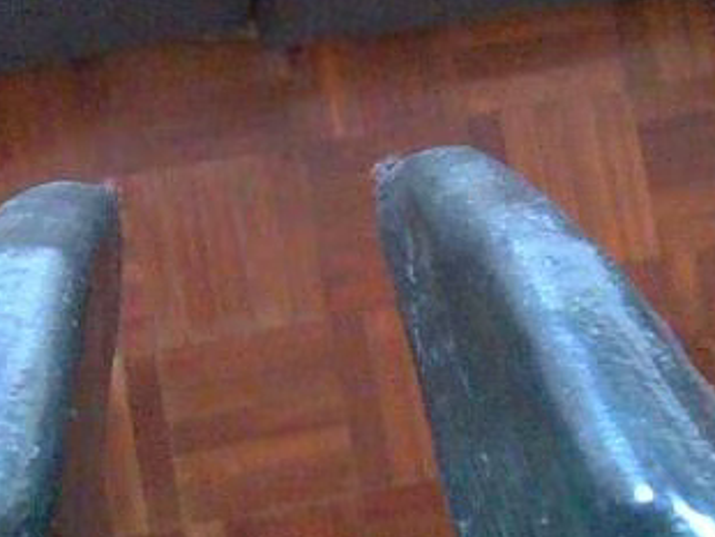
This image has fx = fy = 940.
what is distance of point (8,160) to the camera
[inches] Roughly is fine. 26
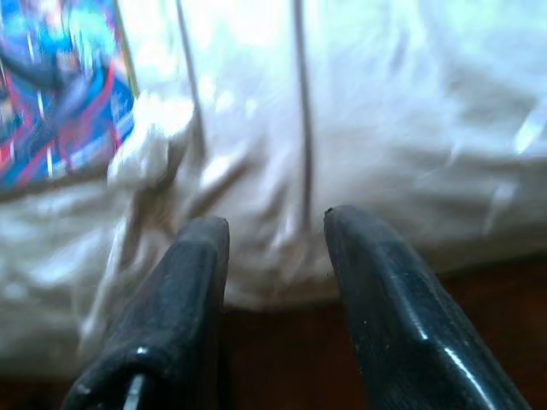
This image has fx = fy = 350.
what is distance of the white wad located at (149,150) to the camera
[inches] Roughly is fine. 10
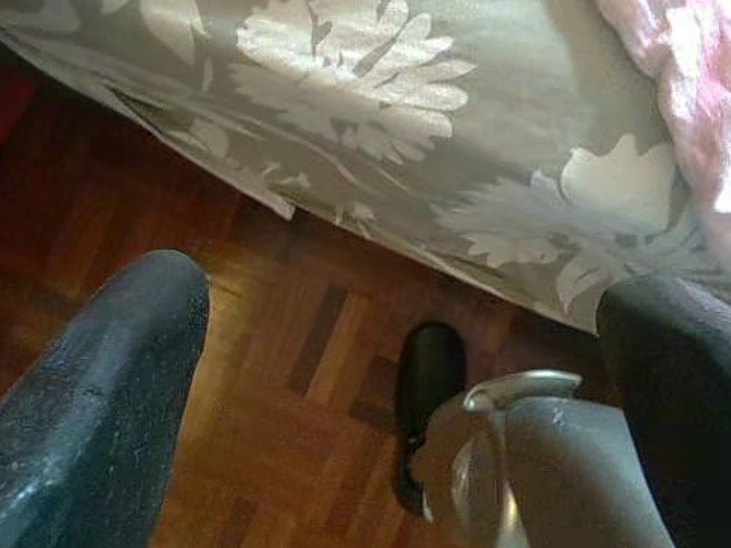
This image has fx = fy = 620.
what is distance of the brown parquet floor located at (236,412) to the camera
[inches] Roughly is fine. 26
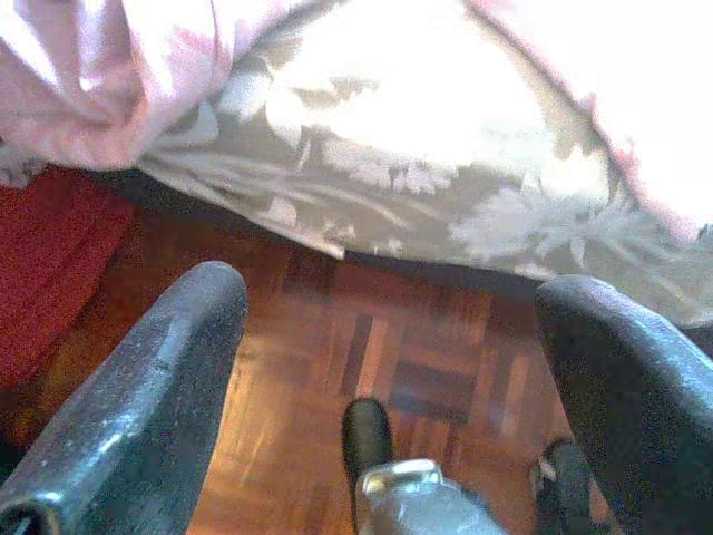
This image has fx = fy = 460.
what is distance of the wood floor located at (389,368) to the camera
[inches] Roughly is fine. 27
